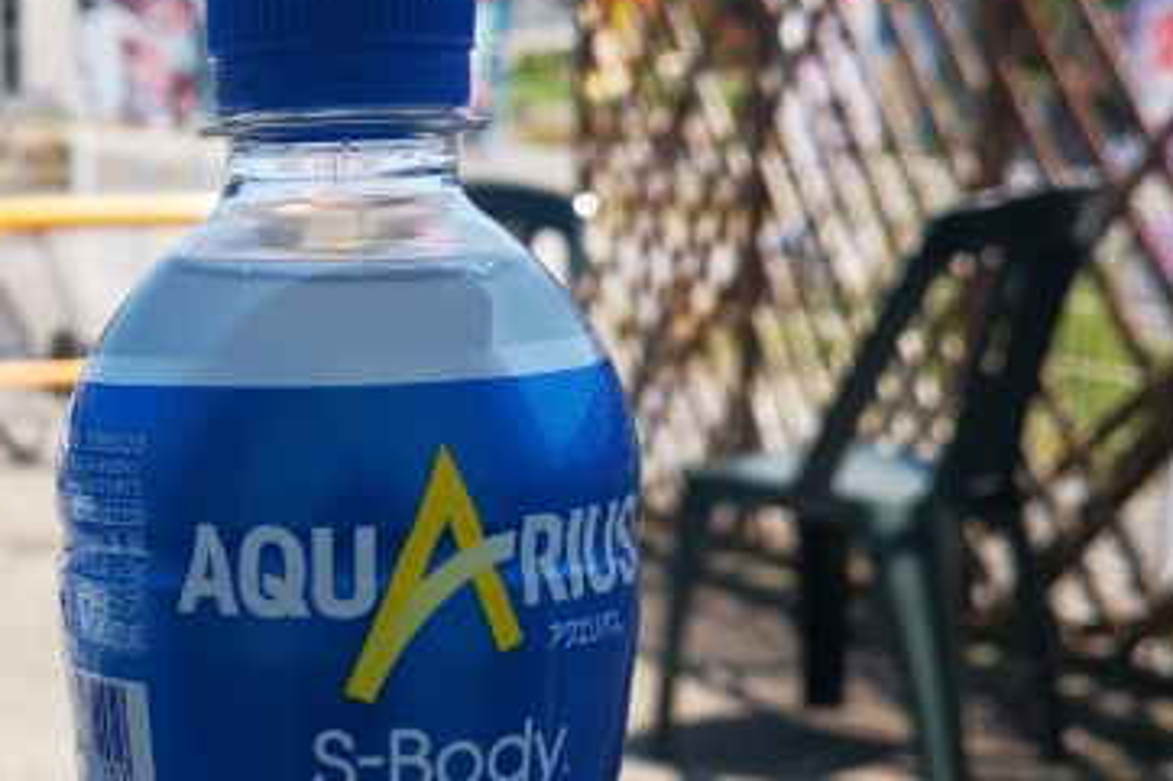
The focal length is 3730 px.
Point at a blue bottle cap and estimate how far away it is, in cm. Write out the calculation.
Position in the image: (341, 17)
Endpoints: (205, 30), (474, 4)
Size in pixels = √((474 - 205)² + (30 - 4)²) = 270 px
True size ≈ 3.1 cm
Distance from the camera = focal length · true size / size in pixels = 3730 · 3.1 / 270 = 42.8 cm
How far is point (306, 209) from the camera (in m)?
0.465
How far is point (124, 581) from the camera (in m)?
0.436
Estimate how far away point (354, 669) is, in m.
0.419
